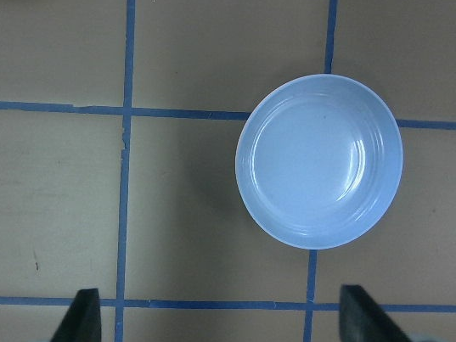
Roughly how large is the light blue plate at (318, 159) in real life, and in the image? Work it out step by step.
Physical span ≈ 20.6 cm
Edges: (319, 75), (319, 249)
Apparent span = 249 − 75 = 174 px
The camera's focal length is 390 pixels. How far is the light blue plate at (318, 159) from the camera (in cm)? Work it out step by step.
Distance from the camera = focal length × physical span ÷ apparent span = 390 × 20.6 ÷ 174 = 46.2 cm
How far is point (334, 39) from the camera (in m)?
0.482
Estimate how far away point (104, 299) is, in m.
0.494
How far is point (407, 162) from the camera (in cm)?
49.8
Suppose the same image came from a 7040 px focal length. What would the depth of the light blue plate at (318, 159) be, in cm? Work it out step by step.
Distance from the camera = focal length × physical span ÷ apparent span = 7040 × 20.6 ÷ 174 = 833.5 cm
